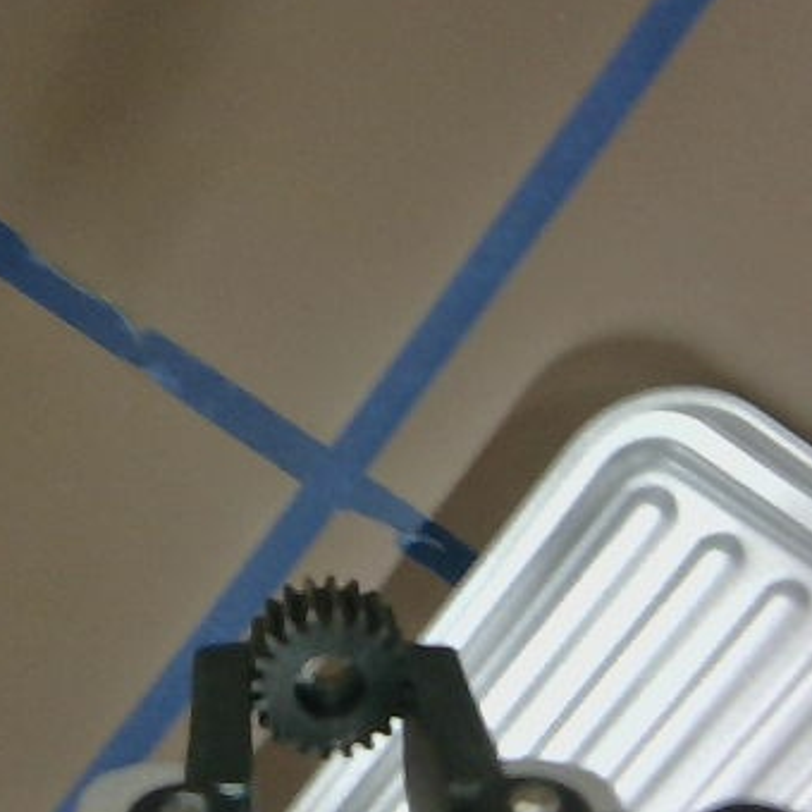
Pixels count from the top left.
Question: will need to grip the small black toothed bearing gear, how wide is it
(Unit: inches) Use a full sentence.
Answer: The real width of the small black toothed bearing gear is roughly 0.8 inches.

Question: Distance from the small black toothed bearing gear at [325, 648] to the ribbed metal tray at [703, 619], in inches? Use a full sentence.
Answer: Taking depth into account, the ribbed metal tray at [703, 619] and the small black toothed bearing gear at [325, 648] are 5.6 inches apart.

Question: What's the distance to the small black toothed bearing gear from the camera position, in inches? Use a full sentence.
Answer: The small black toothed bearing gear lies at roughly 5.9 inches from the camera.

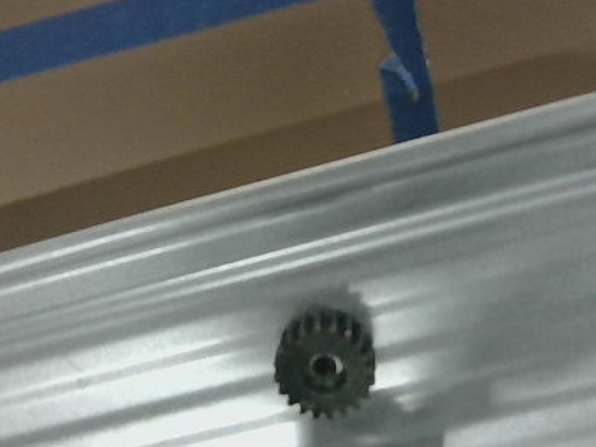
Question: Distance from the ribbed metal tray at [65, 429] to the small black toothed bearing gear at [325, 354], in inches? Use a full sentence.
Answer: Taking depth into account, the small black toothed bearing gear at [325, 354] and the ribbed metal tray at [65, 429] are 2.6 inches apart.

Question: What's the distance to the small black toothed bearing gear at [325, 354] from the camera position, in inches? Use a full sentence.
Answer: The small black toothed bearing gear at [325, 354] lies at roughly 5.7 inches from the camera.

